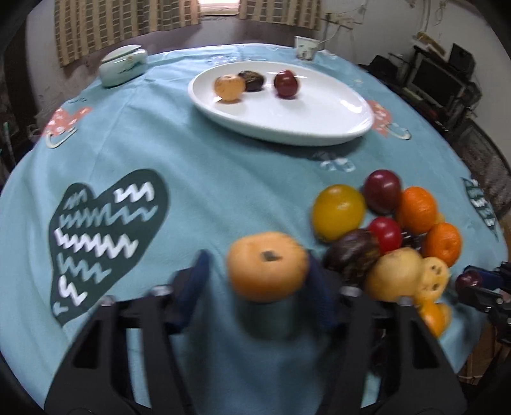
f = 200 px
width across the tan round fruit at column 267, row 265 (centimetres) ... 4.4
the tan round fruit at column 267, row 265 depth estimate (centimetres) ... 9.6
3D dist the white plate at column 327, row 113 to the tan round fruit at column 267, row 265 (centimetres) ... 24.3
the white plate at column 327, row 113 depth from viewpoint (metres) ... 0.249
